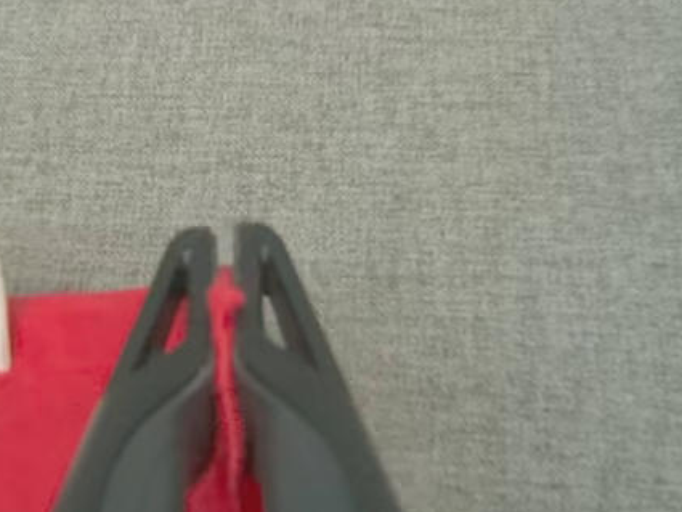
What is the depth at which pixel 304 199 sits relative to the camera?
148 mm

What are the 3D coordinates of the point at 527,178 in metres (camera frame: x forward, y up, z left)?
(0.151, 0.014, -0.033)

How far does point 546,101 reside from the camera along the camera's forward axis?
0.513ft

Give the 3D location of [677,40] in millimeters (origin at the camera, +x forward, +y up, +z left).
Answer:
(162, 42, -64)

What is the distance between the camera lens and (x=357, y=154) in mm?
151

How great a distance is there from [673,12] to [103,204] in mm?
117

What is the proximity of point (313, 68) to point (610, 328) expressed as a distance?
0.071 m

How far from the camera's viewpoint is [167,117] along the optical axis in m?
0.152

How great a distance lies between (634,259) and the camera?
147 mm

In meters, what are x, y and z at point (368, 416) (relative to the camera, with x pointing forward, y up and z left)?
(0.137, -0.026, -0.004)

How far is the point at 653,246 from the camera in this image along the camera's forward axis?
14.8 cm

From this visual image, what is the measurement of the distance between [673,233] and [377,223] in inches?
1.98

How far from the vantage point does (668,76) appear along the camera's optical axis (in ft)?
0.522

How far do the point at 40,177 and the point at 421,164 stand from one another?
0.240ft

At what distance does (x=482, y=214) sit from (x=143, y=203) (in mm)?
62

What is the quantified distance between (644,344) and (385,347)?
4.2 centimetres

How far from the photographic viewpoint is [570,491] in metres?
0.135

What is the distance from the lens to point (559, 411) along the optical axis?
0.139 meters
